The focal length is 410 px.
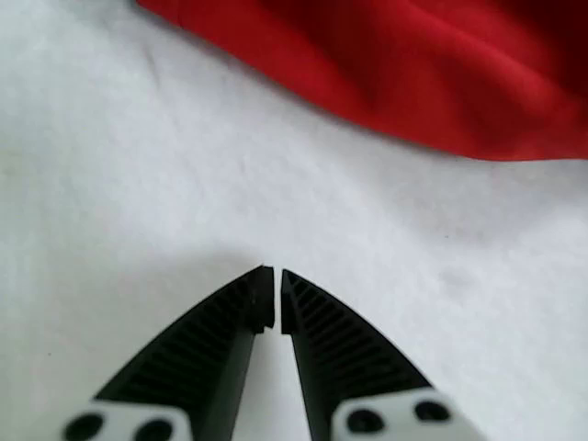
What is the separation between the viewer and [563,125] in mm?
145

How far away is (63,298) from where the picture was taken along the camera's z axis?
5.80 inches

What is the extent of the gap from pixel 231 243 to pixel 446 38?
106mm

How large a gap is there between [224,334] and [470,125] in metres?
0.114

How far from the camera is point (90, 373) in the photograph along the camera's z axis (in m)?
0.144

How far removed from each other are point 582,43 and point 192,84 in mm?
141

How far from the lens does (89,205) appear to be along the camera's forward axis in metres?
0.150

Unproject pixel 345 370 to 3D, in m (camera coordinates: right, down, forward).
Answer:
(0.011, 0.031, 0.086)

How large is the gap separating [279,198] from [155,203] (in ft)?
0.148

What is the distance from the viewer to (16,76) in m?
0.156

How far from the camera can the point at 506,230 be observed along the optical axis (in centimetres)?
14.3

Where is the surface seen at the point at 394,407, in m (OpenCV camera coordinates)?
(0.018, 0.033, 0.073)

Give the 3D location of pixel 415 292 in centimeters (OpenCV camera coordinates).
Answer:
(4.2, 2.4, 14.3)

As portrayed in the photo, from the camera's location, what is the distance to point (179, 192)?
15.2 centimetres

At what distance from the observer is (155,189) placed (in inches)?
5.98

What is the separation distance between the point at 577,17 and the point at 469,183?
0.232ft

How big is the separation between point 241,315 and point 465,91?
112 mm

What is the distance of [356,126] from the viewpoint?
153 mm
